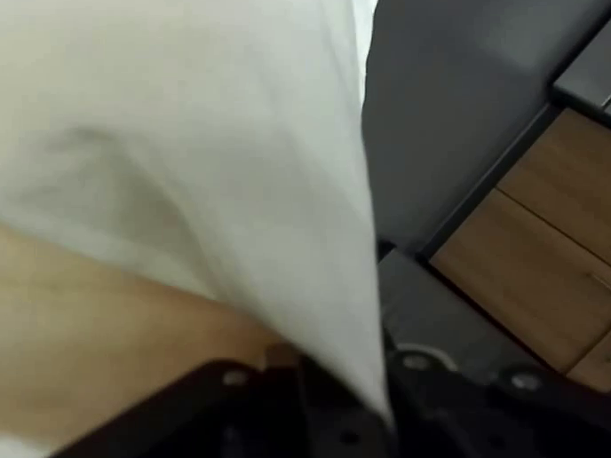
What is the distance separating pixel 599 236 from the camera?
6.744ft

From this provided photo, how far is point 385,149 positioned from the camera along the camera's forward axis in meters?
1.894

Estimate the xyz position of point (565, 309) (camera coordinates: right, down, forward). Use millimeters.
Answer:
(757, 241, 2026)

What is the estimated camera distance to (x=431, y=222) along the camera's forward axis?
2.275 meters

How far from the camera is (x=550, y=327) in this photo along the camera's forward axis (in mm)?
2032

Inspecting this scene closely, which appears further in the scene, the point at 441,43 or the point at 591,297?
the point at 591,297

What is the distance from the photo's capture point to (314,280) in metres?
0.137

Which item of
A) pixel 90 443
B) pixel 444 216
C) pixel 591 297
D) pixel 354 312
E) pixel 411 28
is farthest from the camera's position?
pixel 444 216

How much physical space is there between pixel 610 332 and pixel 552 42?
871 millimetres

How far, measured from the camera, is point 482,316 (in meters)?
2.115

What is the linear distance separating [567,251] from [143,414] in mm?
2140

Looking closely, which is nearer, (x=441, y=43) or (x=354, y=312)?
(x=354, y=312)

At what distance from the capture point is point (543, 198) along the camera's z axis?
2177mm

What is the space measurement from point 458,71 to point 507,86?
10.28 inches

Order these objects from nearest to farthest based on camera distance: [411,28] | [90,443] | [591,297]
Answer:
[90,443]
[411,28]
[591,297]

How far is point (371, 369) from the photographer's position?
0.127 meters

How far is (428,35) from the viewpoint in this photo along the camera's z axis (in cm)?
173.4

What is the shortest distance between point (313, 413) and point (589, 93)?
7.423 feet

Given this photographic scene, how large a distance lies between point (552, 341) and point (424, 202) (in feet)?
1.847

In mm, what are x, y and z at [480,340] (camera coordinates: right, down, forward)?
(510, 332, 1995)

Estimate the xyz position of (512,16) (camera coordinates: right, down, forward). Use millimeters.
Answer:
(557, -579, 1906)

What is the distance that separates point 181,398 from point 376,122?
1728mm
